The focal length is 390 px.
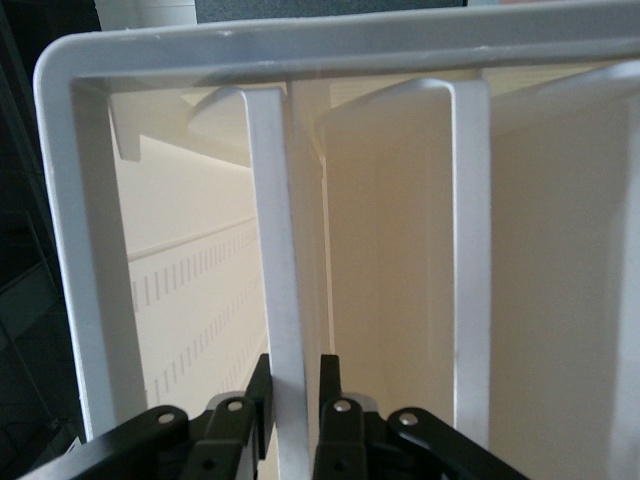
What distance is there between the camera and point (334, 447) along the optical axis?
9.2 cm

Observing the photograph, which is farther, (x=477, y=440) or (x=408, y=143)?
(x=408, y=143)

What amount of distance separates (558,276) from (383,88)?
0.432 feet

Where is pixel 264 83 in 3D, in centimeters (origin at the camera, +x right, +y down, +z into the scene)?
(-1.9, -5.3, 12.6)

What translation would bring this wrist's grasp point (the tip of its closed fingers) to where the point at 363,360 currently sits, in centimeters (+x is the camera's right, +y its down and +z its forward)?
(6.1, 8.3, 31.9)

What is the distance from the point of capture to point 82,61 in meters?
0.117

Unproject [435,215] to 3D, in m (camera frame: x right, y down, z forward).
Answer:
(0.052, -0.013, 0.180)

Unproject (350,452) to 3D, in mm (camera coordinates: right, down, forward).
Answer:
(6, 48, 90)

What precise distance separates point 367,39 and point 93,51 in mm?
83

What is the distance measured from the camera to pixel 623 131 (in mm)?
150

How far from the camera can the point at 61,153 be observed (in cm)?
12.1

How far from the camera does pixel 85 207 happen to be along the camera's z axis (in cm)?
12.5

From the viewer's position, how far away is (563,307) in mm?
190

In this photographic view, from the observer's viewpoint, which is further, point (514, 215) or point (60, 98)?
point (514, 215)

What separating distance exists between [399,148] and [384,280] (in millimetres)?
179

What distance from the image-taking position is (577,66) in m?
0.124

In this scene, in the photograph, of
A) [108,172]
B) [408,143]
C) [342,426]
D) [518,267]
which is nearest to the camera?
[342,426]

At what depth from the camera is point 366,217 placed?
0.453 m

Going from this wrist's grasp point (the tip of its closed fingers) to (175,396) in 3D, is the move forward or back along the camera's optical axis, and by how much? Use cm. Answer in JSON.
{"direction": "forward", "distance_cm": 2.7}

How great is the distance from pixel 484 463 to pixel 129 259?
139 millimetres

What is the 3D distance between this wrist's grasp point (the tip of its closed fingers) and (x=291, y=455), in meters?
0.028

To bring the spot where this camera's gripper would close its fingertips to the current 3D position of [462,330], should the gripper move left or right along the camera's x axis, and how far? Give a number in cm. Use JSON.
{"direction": "right", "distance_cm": 5.9}

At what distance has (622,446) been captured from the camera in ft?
0.520

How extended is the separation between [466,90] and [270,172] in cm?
6.8

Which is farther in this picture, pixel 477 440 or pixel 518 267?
pixel 518 267

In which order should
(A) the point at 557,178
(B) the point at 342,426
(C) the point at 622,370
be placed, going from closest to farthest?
1. (B) the point at 342,426
2. (C) the point at 622,370
3. (A) the point at 557,178

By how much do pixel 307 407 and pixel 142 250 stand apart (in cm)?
9.4
